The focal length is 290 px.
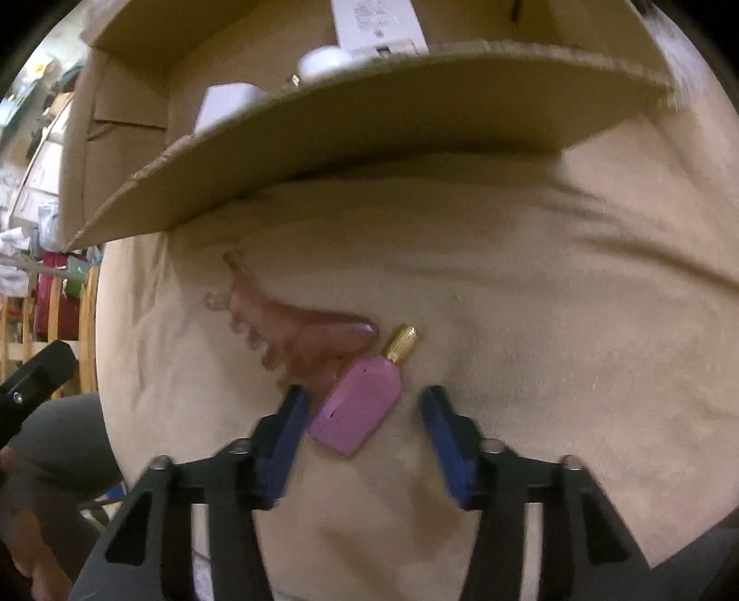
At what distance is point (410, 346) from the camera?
0.117 meters

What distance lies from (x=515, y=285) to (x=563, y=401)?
0.179 ft

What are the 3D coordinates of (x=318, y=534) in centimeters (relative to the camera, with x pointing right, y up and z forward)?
(-2.8, -11.9, 12.4)

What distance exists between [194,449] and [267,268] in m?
0.133

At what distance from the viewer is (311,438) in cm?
12.8

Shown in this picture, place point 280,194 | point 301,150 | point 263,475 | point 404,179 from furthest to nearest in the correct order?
point 280,194 > point 404,179 > point 301,150 > point 263,475

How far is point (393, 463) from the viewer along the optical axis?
0.116 meters

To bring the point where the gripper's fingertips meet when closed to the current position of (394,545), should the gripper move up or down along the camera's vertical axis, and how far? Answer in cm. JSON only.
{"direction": "down", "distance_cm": 7.9}

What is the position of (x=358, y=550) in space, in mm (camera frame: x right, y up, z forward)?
(-5, -124, 117)

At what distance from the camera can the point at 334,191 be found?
0.438 feet

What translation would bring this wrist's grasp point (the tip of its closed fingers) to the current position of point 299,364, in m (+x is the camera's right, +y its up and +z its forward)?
(-0.034, 0.015, 0.003)

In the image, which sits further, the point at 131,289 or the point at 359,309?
the point at 131,289

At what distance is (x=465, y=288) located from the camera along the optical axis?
11.3cm

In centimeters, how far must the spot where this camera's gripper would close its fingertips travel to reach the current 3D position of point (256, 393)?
6.1

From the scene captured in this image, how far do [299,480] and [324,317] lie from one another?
8.6cm

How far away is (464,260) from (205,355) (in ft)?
0.500

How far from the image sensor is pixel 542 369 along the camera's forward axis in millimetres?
101

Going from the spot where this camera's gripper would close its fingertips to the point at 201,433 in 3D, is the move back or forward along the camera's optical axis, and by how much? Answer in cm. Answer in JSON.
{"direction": "forward", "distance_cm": 2.1}

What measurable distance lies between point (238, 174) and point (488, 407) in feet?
0.476

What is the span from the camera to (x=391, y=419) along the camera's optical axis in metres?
0.118

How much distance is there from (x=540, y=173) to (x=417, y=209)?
65 mm

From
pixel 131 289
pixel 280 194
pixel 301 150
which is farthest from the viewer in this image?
pixel 131 289

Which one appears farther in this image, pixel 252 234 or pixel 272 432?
pixel 252 234

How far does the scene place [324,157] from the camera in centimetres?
10.9

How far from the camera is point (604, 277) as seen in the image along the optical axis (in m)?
0.093

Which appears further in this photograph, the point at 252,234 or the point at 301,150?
the point at 252,234

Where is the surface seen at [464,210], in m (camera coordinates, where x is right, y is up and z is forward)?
(0.043, 0.049, 0.114)
